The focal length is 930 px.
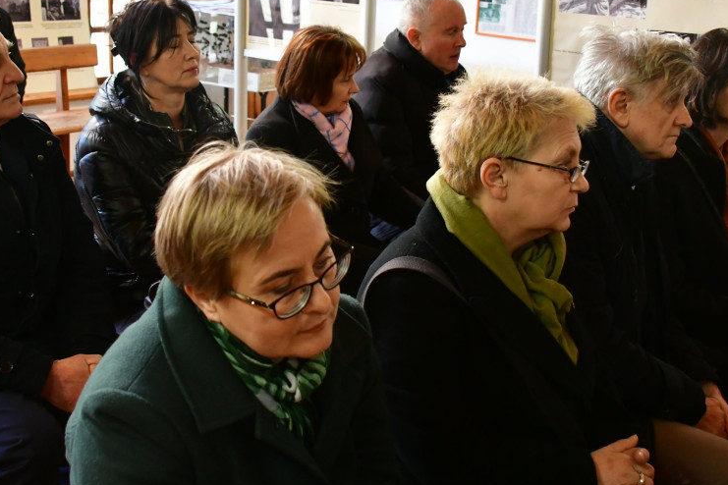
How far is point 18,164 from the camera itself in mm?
2225

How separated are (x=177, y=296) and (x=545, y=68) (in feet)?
8.28

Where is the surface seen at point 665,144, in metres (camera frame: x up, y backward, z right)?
(0.25, -2.34, 0.76)

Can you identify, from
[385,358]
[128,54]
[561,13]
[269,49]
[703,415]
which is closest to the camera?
[385,358]

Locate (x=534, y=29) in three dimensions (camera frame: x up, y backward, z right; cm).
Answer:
(100, -434, 80)

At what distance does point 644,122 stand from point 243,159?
4.38 feet

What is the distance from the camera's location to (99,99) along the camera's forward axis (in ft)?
8.71

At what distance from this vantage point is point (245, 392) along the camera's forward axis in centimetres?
132

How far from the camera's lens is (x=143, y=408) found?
1.26 metres

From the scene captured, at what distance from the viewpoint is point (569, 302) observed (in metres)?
1.90

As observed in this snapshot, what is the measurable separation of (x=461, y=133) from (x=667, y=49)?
2.66 feet

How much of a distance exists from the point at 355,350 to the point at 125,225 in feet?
4.15

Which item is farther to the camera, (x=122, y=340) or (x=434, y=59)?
(x=434, y=59)

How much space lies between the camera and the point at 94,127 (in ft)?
8.48

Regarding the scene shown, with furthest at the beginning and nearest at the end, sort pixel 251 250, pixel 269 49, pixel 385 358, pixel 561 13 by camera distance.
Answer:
pixel 269 49, pixel 561 13, pixel 385 358, pixel 251 250

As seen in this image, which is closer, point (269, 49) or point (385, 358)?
point (385, 358)

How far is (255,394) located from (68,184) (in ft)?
4.02

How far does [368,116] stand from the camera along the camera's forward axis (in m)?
3.32

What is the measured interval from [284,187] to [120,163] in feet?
4.51

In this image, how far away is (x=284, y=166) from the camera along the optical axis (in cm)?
136

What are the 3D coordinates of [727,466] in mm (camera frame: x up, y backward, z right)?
(-495, -2070, 801)

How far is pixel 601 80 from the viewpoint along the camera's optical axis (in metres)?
2.35

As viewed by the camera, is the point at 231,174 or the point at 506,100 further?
the point at 506,100
